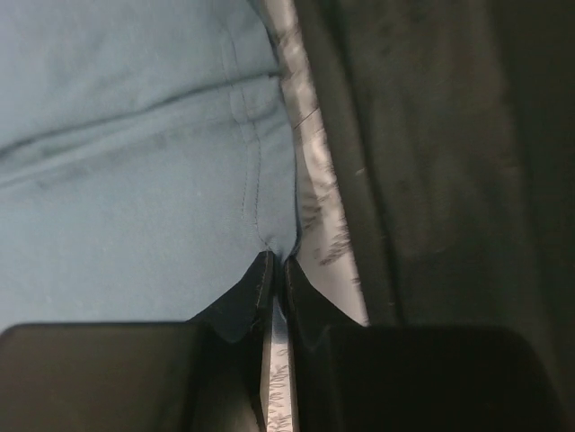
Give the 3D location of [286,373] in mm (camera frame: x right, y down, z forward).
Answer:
(3, 79, 180)

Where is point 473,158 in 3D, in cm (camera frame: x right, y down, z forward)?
(8.6, -2.7, 15.6)

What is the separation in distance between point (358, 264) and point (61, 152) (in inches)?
6.19

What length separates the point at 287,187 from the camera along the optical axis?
0.165m

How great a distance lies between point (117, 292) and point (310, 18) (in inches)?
6.47

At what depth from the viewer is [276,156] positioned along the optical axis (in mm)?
165

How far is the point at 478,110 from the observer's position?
15.3cm

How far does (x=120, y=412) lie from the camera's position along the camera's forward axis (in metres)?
0.029

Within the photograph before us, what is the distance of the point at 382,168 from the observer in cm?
16.2

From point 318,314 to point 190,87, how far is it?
0.127 meters

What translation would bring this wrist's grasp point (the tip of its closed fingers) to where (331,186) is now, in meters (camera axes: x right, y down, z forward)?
(0.026, -0.033, 0.017)

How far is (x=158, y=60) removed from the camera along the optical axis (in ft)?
0.543

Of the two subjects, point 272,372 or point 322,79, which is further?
point 272,372

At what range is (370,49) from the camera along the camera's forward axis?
156 millimetres

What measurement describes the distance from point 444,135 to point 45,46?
0.196 metres

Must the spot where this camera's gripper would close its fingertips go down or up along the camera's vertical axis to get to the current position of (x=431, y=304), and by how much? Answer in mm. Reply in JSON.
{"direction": "down", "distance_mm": 23}

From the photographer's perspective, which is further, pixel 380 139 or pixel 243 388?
pixel 380 139

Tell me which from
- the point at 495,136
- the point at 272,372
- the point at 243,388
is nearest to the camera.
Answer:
the point at 243,388

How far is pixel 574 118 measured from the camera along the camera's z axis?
0.489 feet

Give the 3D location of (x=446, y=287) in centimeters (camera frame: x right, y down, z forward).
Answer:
(7.9, 3.2, 16.5)

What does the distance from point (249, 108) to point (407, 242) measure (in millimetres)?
97

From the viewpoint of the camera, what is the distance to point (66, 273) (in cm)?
18.6

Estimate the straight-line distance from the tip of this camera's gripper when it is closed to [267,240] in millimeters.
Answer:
19

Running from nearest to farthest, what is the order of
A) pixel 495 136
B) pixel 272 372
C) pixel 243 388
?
pixel 243 388
pixel 495 136
pixel 272 372

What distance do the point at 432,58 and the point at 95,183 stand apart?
0.170m

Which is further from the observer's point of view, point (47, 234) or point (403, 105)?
point (47, 234)

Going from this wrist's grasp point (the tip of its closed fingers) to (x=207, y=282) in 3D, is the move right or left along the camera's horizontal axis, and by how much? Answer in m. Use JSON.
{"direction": "left", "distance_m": 0.035}
